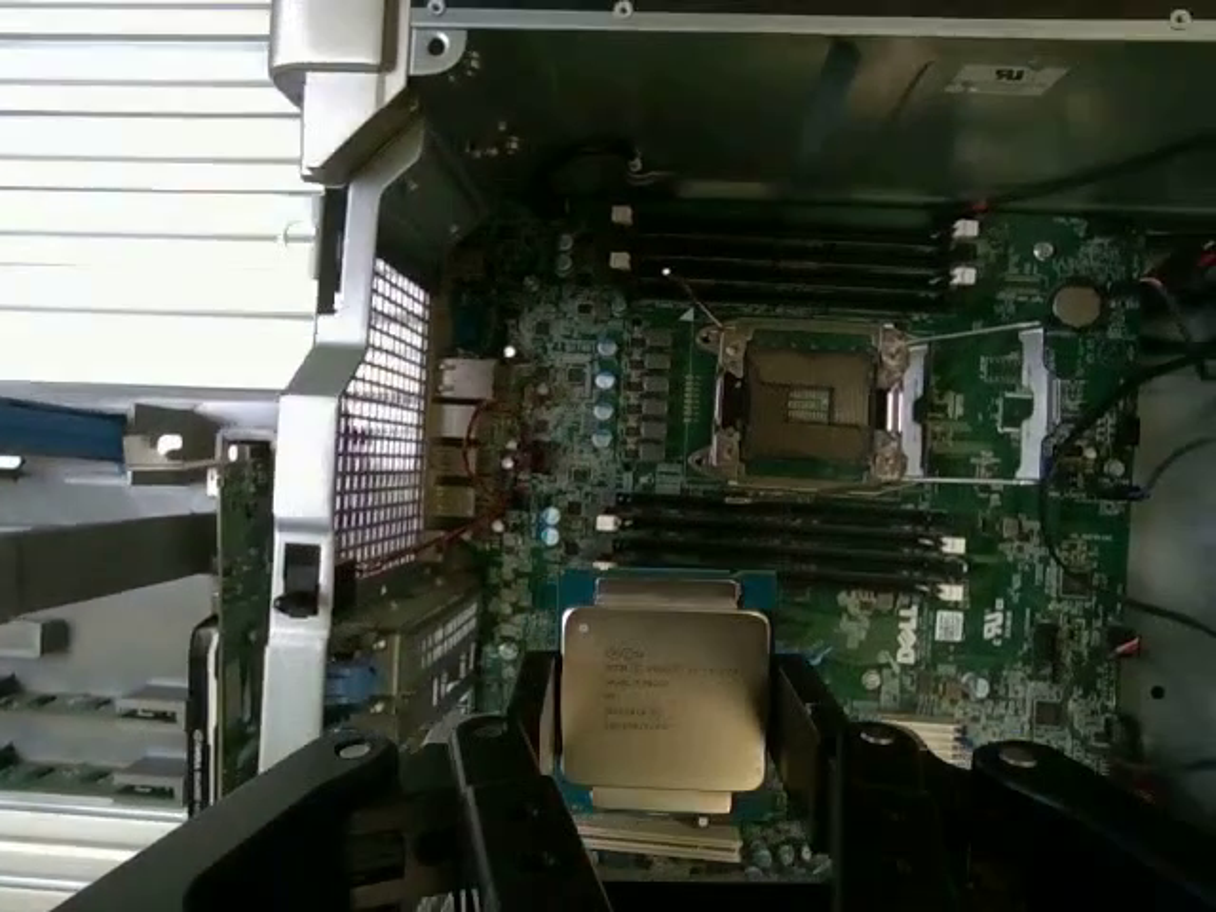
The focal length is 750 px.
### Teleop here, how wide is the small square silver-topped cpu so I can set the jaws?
37 mm

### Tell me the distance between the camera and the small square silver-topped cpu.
136 mm

